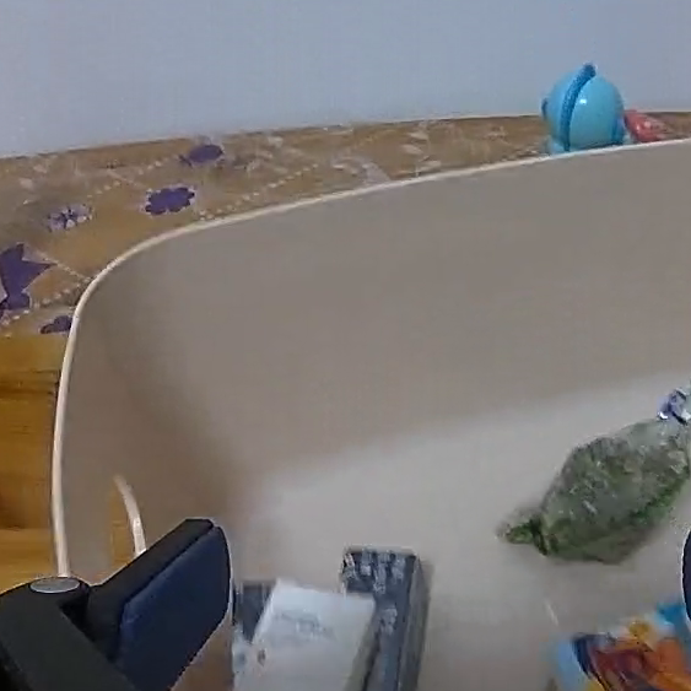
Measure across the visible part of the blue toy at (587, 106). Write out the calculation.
True size ≈ 4.7 cm
Endpoints: (541, 114), (622, 101)
Size in the image = √((622 − 541)² + (114 − 101)²) = 82 px
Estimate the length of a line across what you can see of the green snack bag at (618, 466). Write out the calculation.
True size ≈ 3.9 cm
Endpoints: (590, 440), (669, 513)
Size in the image = √((669 − 590)² + (513 − 440)²) = 108 px
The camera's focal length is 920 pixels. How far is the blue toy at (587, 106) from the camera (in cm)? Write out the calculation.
Depth = focal length × true size / size in the image = 920 × 4.7 / 82 = 52.7 cm
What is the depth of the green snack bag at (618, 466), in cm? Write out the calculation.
Depth = focal length × true size / size in the image = 920 × 3.9 / 108 = 33.2 cm
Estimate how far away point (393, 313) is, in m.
0.321
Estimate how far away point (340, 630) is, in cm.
25.5
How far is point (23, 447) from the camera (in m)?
0.368
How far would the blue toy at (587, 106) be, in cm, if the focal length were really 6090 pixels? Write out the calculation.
Depth = focal length × true size / size in the image = 6090 × 4.7 / 82 = 349.1 cm
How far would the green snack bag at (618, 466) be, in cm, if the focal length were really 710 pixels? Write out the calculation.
Depth = focal length × true size / size in the image = 710 × 3.9 / 108 = 25.6 cm
